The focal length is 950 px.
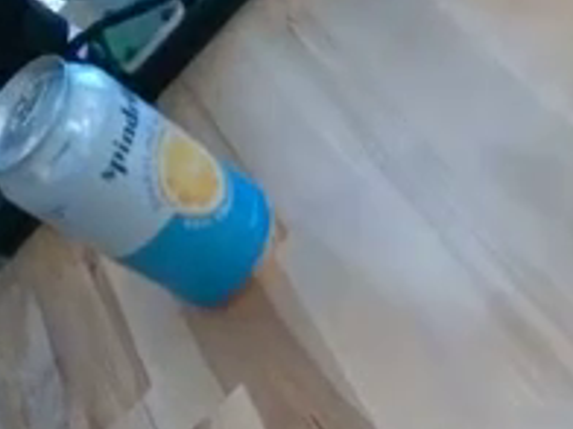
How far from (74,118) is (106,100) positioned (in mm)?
16

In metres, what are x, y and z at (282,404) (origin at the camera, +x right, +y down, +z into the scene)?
(-0.001, 0.082, 0.402)

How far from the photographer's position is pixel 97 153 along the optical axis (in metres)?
0.392

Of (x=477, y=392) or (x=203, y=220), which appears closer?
(x=477, y=392)

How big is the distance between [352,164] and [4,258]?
0.271 metres

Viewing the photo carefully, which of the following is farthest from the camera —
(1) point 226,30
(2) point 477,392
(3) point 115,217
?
(1) point 226,30

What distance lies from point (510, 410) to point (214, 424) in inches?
5.85

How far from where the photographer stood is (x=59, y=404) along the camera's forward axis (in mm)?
507

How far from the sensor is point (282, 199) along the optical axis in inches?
18.39

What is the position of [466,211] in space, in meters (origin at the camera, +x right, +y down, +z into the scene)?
(0.074, -0.001, 0.387)

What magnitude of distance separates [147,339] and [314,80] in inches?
6.17

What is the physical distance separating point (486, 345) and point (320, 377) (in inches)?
3.11

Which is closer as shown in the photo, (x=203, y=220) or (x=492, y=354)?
(x=492, y=354)

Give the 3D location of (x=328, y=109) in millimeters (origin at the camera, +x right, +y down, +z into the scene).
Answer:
(22, -51, 477)

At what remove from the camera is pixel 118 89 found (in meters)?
0.407

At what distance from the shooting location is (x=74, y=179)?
391 millimetres

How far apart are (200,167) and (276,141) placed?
0.242 feet

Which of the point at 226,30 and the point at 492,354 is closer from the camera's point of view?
the point at 492,354

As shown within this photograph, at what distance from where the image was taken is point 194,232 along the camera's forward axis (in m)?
0.425

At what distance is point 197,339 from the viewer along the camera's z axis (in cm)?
45.9

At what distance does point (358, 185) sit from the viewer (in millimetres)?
437

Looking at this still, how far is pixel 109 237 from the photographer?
415 millimetres

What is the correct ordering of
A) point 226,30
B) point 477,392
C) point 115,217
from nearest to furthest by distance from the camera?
point 477,392, point 115,217, point 226,30
